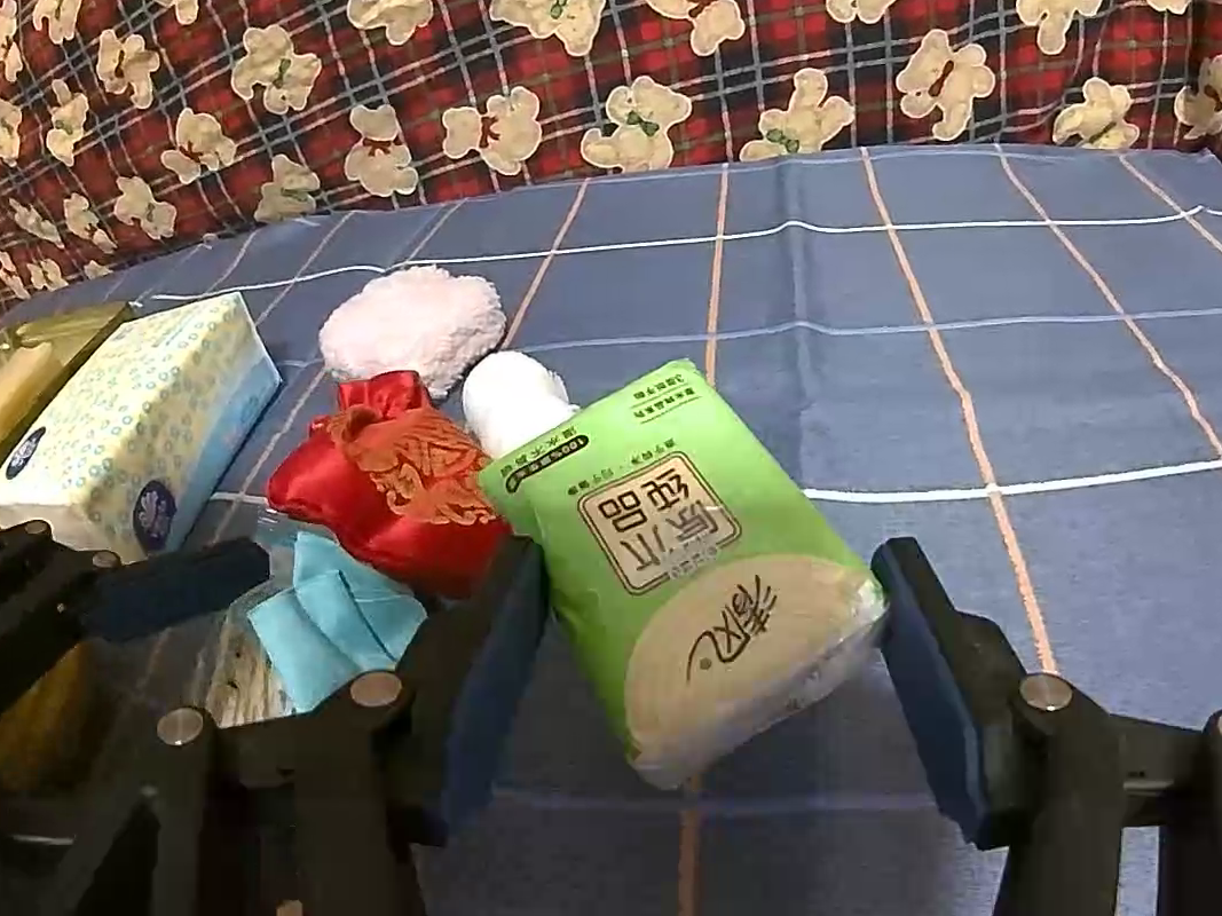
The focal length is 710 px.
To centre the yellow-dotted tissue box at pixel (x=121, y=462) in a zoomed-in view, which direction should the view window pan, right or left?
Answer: Left.
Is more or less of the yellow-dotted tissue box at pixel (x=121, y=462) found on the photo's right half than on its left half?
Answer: Less.
